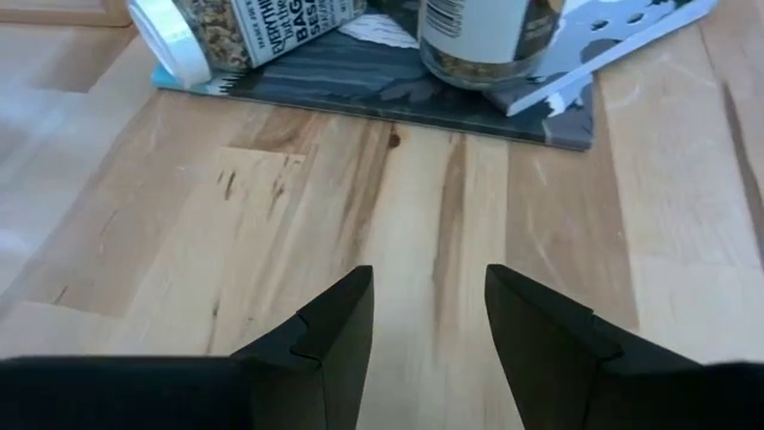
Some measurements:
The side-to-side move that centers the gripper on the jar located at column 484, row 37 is 2.7 centimeters right.
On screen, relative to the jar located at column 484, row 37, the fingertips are lower.
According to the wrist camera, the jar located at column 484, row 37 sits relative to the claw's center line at 7.0 centimeters up.
